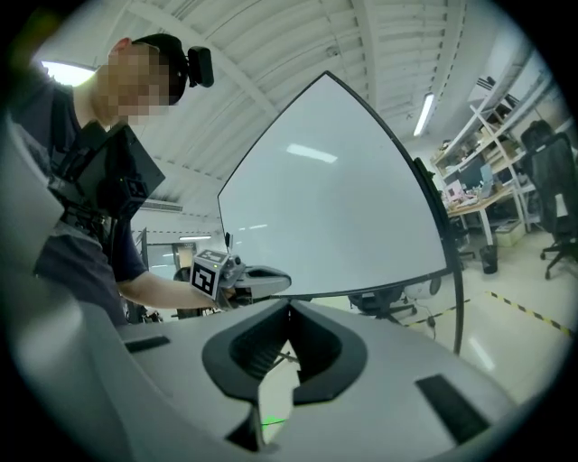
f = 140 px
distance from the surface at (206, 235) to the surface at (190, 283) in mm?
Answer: Looks like 5621 mm.
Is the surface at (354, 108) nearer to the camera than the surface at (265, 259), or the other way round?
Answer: The surface at (354, 108) sits closer.
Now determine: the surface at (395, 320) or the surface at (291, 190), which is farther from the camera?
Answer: The surface at (395, 320), I'd say.
